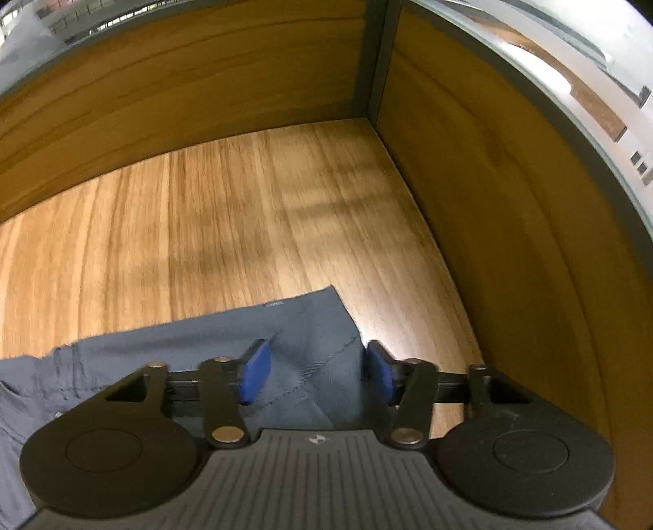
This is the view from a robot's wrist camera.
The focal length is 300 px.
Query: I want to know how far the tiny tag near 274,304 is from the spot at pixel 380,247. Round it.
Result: Just about 0.08 meters.
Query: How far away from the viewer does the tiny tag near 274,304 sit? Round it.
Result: Maybe 0.17 meters.
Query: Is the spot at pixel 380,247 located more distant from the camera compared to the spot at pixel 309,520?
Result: Yes
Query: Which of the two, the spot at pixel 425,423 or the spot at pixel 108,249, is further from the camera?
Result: the spot at pixel 108,249
